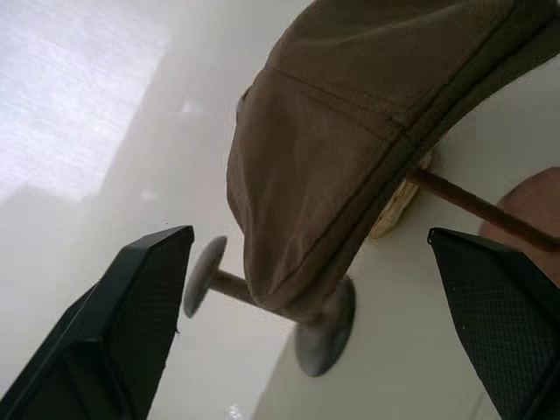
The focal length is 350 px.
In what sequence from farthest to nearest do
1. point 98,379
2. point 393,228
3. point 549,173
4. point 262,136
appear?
point 393,228 → point 549,173 → point 262,136 → point 98,379

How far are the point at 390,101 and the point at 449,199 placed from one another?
13.2cm

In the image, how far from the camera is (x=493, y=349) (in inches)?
3.02

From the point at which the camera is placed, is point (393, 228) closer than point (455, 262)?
No

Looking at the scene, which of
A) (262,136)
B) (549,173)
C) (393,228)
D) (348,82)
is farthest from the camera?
(393,228)

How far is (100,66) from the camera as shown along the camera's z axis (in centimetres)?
57.8

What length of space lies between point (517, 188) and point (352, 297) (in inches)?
9.77

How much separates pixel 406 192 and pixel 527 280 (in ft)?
1.226

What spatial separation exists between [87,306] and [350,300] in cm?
43.9

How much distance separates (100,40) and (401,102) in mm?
618

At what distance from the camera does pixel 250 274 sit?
0.179m

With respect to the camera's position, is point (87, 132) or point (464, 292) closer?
point (464, 292)

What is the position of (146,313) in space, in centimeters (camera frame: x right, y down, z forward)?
(-2.8, 2.2, 7.2)

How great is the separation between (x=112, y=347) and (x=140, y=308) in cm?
1.0

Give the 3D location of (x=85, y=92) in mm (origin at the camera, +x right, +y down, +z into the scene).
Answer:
(-330, -203, 580)

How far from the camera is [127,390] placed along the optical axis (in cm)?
6.5

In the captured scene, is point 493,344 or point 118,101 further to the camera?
point 118,101

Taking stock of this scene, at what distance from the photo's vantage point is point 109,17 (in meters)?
0.558

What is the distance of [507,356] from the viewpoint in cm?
7.1

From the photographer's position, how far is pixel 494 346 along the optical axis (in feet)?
0.250

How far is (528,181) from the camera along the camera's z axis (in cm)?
28.9

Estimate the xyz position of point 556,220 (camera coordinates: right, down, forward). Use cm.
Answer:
(20.5, 0.7, 25.2)

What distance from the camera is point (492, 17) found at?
9.5 centimetres
